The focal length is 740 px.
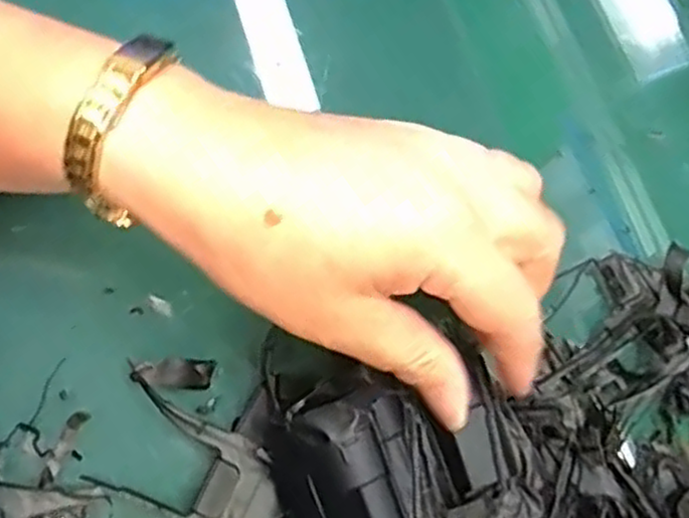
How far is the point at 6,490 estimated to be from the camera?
261 millimetres

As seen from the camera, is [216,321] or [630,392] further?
[216,321]

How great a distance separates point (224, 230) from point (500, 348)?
97 mm

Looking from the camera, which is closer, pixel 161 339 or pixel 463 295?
pixel 463 295

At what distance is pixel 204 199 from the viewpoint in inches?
7.82

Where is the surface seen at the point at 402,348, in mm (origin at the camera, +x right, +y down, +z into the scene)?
(18, 27, 232)

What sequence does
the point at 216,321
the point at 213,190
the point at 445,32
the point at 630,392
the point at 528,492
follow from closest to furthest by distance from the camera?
the point at 213,190
the point at 528,492
the point at 630,392
the point at 216,321
the point at 445,32

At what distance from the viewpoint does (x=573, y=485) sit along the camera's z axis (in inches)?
10.70

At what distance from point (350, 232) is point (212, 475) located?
12.4 centimetres

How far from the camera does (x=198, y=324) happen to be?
32.2cm

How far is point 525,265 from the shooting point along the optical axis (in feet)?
0.81

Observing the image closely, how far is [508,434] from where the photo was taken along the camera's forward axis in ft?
0.88

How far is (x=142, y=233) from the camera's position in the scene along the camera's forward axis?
1.090 feet

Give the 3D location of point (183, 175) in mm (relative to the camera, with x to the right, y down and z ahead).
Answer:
(-44, -23, 199)

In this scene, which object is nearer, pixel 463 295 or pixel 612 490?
pixel 463 295

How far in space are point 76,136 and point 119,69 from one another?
0.071 ft

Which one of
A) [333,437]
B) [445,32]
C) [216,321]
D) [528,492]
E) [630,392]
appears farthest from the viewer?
[445,32]

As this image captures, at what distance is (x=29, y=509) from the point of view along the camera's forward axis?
0.26m

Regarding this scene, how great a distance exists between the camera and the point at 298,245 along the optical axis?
0.654 feet

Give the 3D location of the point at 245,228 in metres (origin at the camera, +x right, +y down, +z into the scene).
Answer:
(-0.027, -0.008, 0.200)

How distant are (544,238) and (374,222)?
0.244ft

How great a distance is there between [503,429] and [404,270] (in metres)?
0.10
